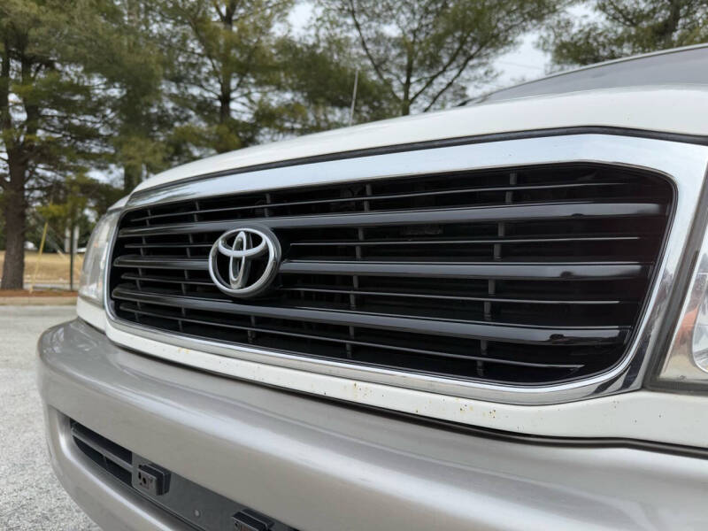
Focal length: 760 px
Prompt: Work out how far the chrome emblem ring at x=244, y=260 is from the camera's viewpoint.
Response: It's roughly 117.8cm from the lens.

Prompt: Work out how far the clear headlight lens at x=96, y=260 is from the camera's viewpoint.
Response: It's roughly 161.2cm from the lens.

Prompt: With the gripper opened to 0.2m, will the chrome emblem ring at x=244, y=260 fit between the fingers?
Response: yes

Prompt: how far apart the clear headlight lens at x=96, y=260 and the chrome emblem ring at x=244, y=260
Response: 57.5cm

